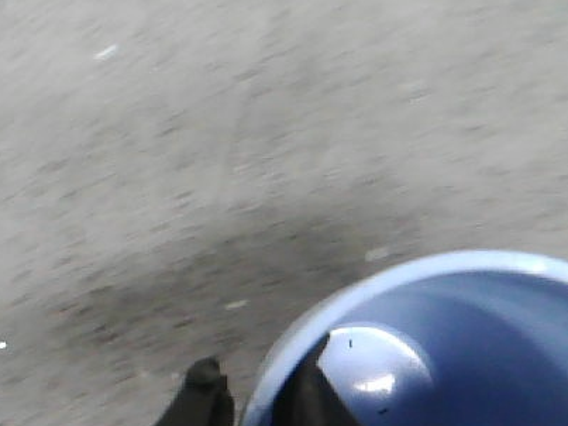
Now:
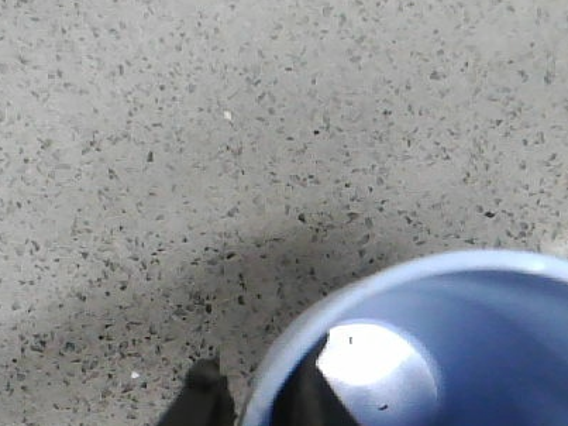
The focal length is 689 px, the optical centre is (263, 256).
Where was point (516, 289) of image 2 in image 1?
moved
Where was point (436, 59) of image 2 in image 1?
out of view
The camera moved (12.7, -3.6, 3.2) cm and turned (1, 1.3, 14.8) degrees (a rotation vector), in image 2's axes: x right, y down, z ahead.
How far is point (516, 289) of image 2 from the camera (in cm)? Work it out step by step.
Same point in image 1: it moved, so can't triangulate
Depth by eye ≈ 13.1 cm
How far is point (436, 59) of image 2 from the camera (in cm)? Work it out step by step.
Same point in image 1: out of view, so can't triangulate
Depth by eye ≈ 23.6 cm
